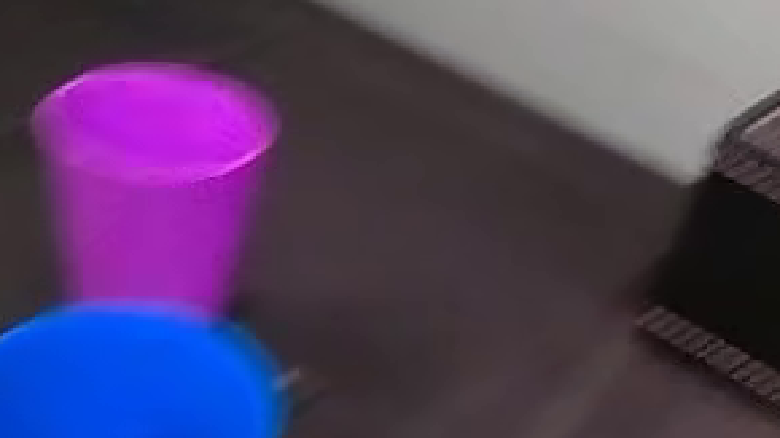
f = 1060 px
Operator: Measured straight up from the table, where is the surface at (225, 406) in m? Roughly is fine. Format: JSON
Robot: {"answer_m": 0.07}
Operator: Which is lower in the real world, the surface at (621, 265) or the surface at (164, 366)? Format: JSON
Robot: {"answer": "surface at (621, 265)"}
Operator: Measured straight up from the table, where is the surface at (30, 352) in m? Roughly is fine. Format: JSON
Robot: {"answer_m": 0.07}
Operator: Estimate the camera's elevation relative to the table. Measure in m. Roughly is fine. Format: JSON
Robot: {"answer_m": 0.24}
